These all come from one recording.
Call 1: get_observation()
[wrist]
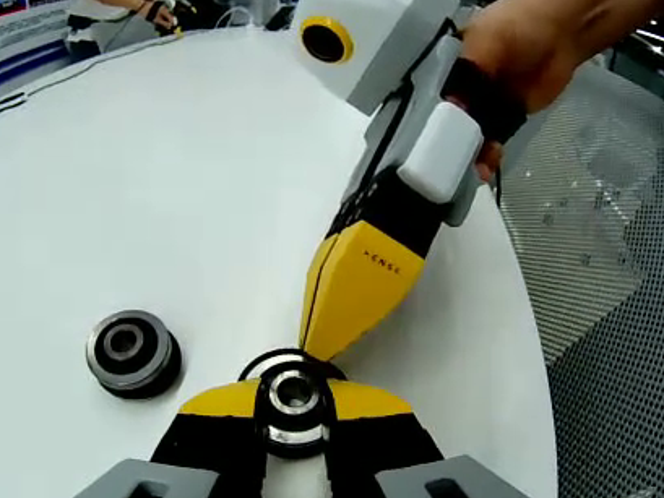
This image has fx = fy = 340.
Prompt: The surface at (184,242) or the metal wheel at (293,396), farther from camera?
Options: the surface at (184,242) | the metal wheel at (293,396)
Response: the surface at (184,242)

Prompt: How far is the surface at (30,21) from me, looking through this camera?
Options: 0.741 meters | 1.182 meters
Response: 1.182 meters

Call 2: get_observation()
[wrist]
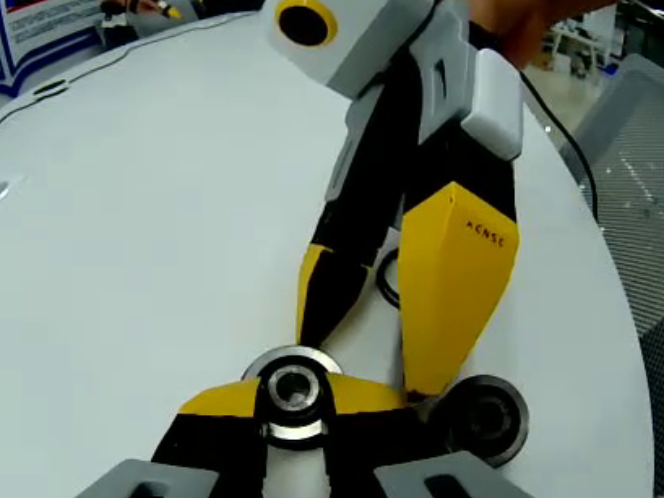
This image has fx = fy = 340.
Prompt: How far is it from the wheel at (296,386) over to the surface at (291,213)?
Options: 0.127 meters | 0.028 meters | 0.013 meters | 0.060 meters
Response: 0.127 meters

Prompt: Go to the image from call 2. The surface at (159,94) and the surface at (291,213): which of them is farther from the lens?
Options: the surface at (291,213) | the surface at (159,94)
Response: the surface at (159,94)

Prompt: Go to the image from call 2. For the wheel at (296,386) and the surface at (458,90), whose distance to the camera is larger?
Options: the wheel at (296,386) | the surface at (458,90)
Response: the wheel at (296,386)

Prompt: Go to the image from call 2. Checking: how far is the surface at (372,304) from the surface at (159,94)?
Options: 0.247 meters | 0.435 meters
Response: 0.435 meters

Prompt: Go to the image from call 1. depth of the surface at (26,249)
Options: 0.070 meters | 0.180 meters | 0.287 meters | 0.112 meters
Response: 0.180 meters

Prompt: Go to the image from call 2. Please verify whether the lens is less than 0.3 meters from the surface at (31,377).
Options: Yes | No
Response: Yes

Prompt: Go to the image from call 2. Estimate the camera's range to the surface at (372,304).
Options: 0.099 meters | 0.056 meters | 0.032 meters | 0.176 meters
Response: 0.176 meters

